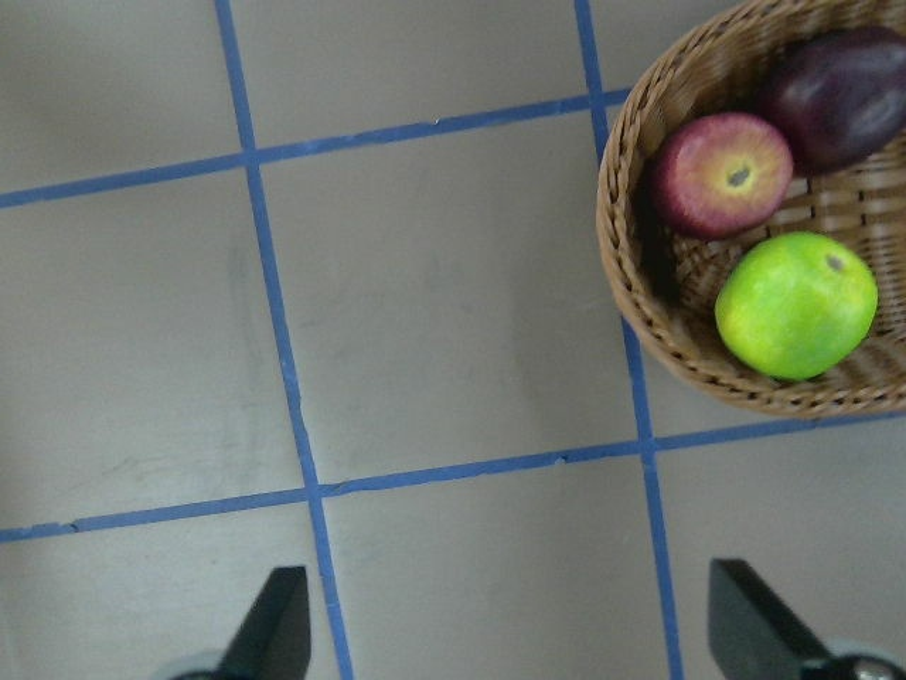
Operator: Which vertical line of a 3x3 composition grid lies closer to the green apple seen at (797, 303): right or left?
Robot: right
Operator: Suppose the image is mirrored top-to-bottom; is the green apple seen at (797, 303) then positioned higher in it than the purple apple seen at (722, 176)?
Robot: yes
Operator: Would you need to subtract from the green apple seen at (797, 303)'s x-coordinate to reach the centre's x?
Robot: yes
Operator: Rotating the picture 90 degrees counterclockwise, which would sit farther right, the purple apple seen at (722, 176) or the green apple seen at (797, 303)?
Robot: the green apple
